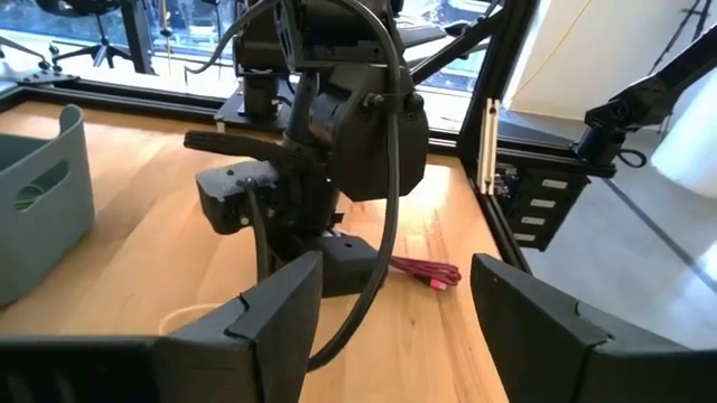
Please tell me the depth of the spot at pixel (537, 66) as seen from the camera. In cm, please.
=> around 305.5 centimetres
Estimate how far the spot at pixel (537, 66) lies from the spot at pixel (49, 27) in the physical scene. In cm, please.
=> around 392.0 centimetres
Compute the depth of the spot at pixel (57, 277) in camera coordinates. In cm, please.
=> around 33.3 centimetres
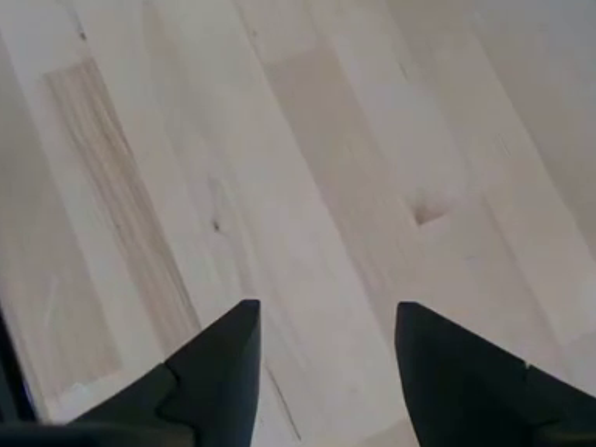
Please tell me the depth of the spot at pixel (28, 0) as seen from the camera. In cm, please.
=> around 30.4 centimetres
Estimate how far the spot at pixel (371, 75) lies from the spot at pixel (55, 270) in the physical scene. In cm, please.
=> around 21.9 centimetres
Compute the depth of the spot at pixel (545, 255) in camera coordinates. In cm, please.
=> around 30.3 centimetres
